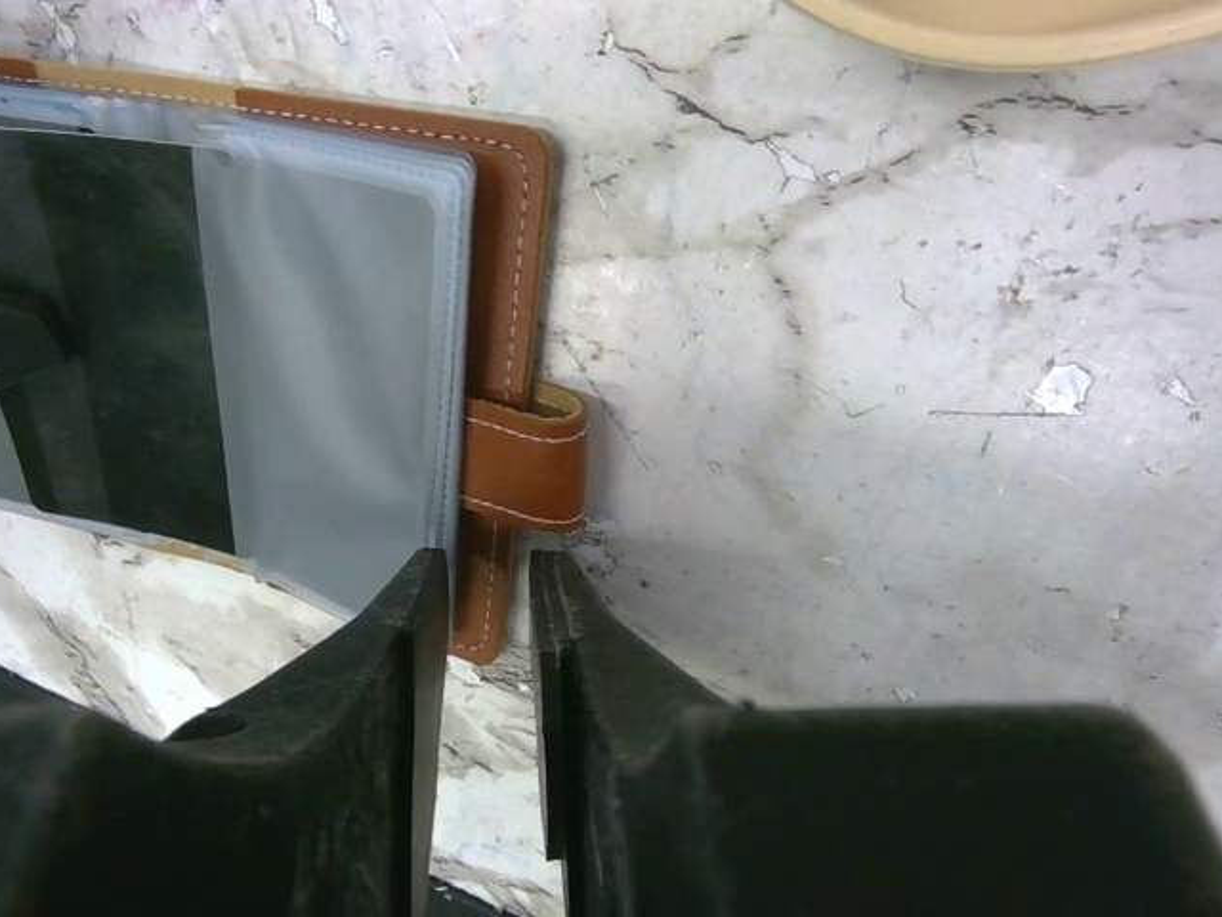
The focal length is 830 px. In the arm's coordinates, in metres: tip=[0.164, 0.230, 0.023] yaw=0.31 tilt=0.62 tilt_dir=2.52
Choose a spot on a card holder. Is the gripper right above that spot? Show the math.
Card holder: at (526, 415)
Spot straight below the gripper: (505, 550)
Offset right in the picture ~ 0.006 m
Offset up in the picture ~ 0.029 m
Picture right, in the arm's axes = (cos(yaw), sin(yaw)) = (cos(0.31), sin(0.31)) = (0.952, 0.305)
Picture up, in the arm's axes = (-sin(yaw), cos(yaw)) = (-0.305, 0.952)
Move = offset right * picture right + offset up * picture up = 0.006 * (0.952, 0.305) + 0.029 * (-0.305, 0.952) = (-0.003, 0.029) m
Target = tip + move = (0.164, 0.230) + (-0.003, 0.029) = (0.161, 0.259) m
Length of the move = sqrt((-0.003)**2 + 0.029**2) = 0.029 m
Lined up (within 0.02 m)? 0.029 >= 0.02, so no
